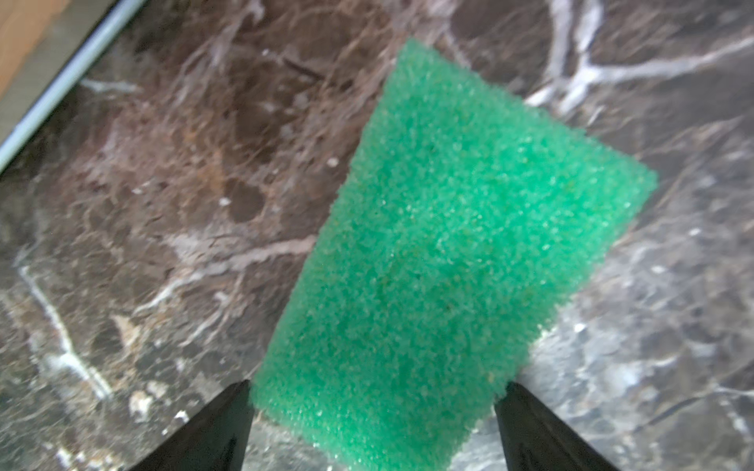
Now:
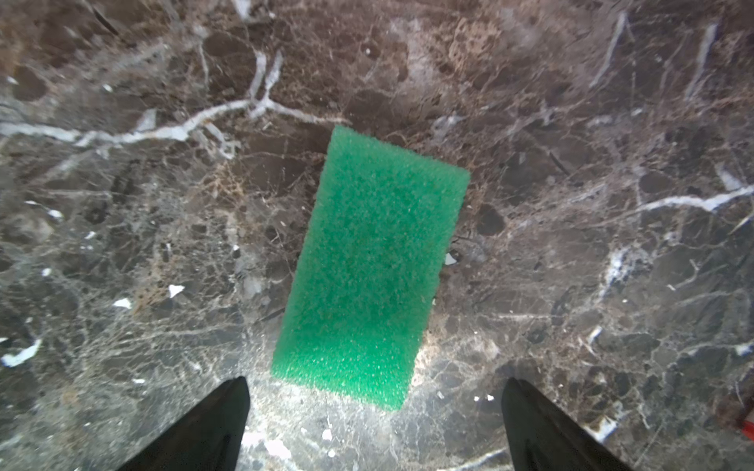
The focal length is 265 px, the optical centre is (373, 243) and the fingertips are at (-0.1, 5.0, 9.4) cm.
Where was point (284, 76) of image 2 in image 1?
[613, 11]
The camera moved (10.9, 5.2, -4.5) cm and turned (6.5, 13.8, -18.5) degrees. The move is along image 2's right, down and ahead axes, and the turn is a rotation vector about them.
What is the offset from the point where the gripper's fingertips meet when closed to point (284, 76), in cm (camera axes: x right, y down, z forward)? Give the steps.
Same point in image 1: (613, 11)
Lens distortion: small
Without the rotation = (613, 11) rotated by (-6.5, -13.8, 18.5) degrees = (546, 149)
Shift in x = 546 - 284 = 262 px
Pixels from centre = 546 - 373 = 173 px
Depth = (focal length · move right - pixels from centre · move ahead) / shift = (265 · 10.9 - 173 · (-4.5)) / 262 = (2888.5 - (-778.5)) / 262 = 3667 / 262 = 14.0 cm
Right of the camera ≈ -4.7 cm
Down from the camera ≈ -8.3 cm
From the fingertips = (right, down, depth) - fingertips = (-4.7, -8.3, 14.0) - (-0.1, 5.0, 9.4) = (-4.6, -13.3, 4.6) cm
Would the fingertips close on that exact spot? no
